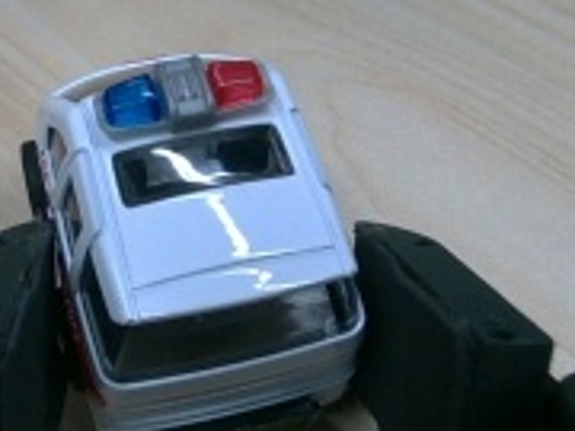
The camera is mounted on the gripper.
Operator: For point (x=91, y=132) and point (x=343, y=4), which is farther from the camera?
Robot: The farther one is point (x=343, y=4).
Operator: Estimate the distance between the camera and point (x=263, y=253). Use cm.
Robot: 6.7 centimetres from the camera.
Operator: Depth reading at point (x=330, y=304) (cm)?
Robot: I'd say 7.7 centimetres.
Operator: How far from the camera would you say point (x=107, y=39) is (cm)?
Robot: Its depth is about 14.1 centimetres.
Operator: Would you say point (x=563, y=49) lies more than 7 centimetres from where the camera is? Return a boolean.
Robot: true
Operator: What is the distance between the camera and point (x=295, y=397) (cm)?
Robot: It's about 8.3 centimetres away.
